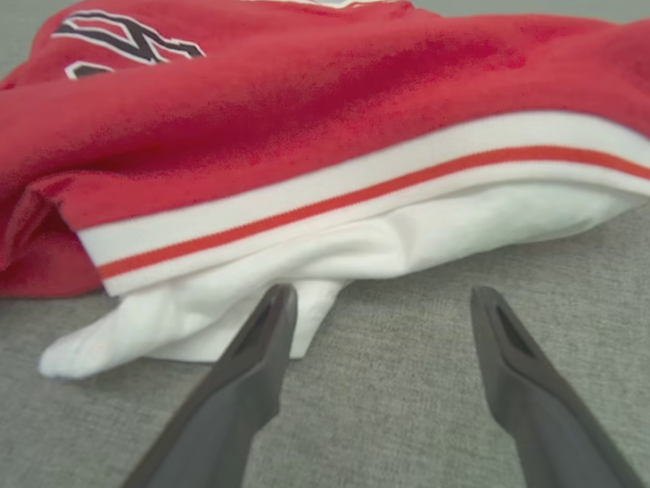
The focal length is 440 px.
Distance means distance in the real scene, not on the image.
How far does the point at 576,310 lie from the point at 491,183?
0.160ft

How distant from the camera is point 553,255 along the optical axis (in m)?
0.137

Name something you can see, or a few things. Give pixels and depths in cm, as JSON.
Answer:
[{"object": "white fabric", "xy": [367, 245], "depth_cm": 11.5}, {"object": "jersey", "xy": [288, 119], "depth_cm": 11.6}]

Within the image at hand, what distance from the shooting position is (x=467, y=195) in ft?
0.373

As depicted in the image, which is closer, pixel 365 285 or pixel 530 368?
pixel 530 368

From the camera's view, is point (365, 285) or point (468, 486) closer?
point (468, 486)

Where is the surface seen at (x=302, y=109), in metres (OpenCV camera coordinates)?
(-0.006, -0.035, 0.115)

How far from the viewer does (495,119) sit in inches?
4.36

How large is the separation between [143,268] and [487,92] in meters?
0.096

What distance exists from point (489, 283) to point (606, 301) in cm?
3.5

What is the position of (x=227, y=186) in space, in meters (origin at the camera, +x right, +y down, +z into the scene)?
(-0.025, -0.015, 0.117)

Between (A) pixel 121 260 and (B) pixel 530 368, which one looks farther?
(A) pixel 121 260

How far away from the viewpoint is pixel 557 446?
64 millimetres

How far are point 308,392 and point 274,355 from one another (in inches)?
1.12

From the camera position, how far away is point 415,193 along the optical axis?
0.115 meters

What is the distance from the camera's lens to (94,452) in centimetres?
10.8

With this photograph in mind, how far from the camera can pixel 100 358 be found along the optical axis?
10.7cm

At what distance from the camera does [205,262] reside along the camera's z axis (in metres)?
0.113
